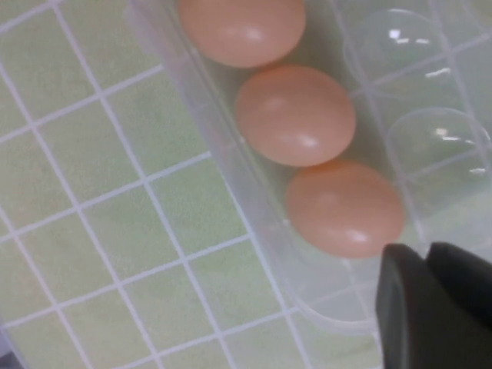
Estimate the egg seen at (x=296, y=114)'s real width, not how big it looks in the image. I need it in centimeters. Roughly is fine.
5 cm.
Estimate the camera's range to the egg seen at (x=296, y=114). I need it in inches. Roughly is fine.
8 in.
